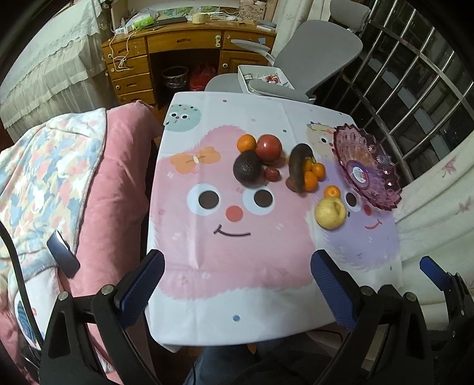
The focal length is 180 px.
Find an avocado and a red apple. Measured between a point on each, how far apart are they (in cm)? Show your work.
Avocado: at (247, 166), depth: about 34.5 cm
Red apple: at (269, 144), depth: about 36.1 cm
Gap across the image: about 6.8 cm
Depth gap = 36.1 - 34.5 = 1.6 cm
Distance = sqrt(gap across the image^2 + depth gap^2) = sqrt(6.8^2 + 1.6^2) = 7.0 cm
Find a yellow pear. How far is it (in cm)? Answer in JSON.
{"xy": [329, 211], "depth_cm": 32.2}
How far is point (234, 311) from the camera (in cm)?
28.4
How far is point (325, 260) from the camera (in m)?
0.094
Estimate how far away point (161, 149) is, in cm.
39.5
